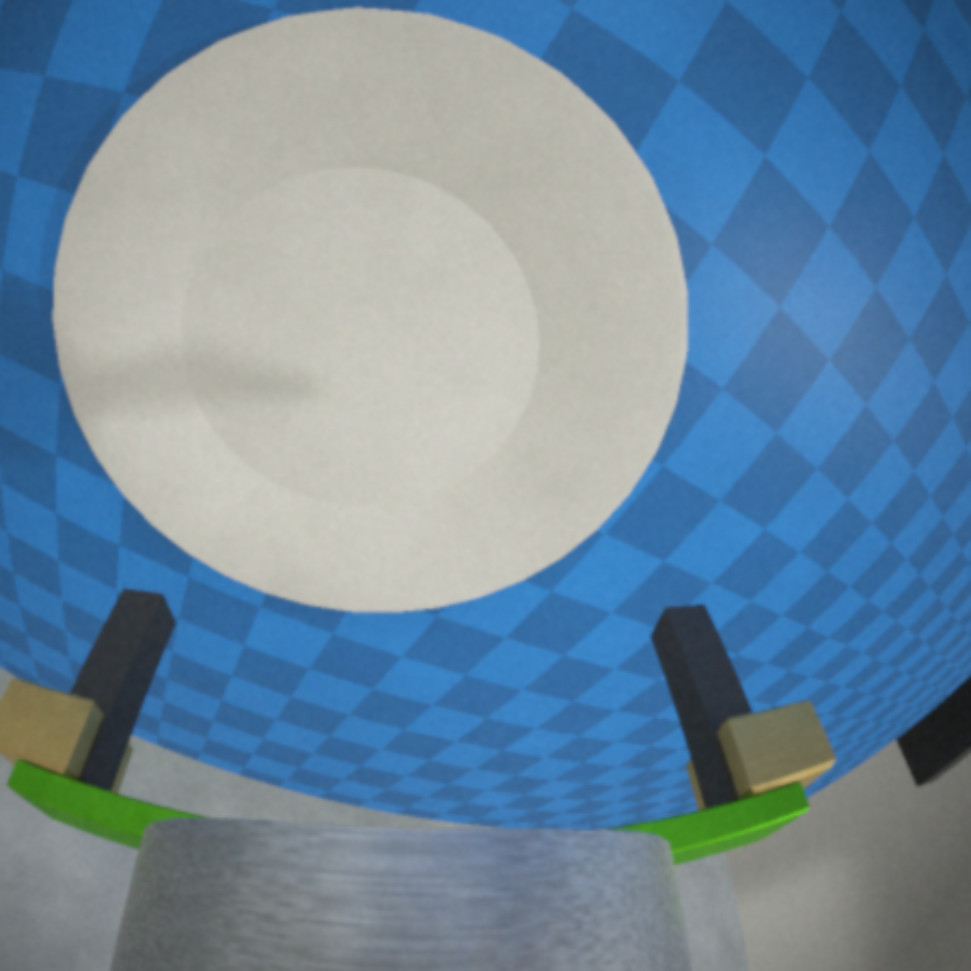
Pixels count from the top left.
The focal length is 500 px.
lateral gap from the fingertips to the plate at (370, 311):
0.015 metres left
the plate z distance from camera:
0.149 metres
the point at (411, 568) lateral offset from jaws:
0.003 metres left
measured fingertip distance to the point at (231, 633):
0.188 metres
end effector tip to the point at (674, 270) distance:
0.117 metres
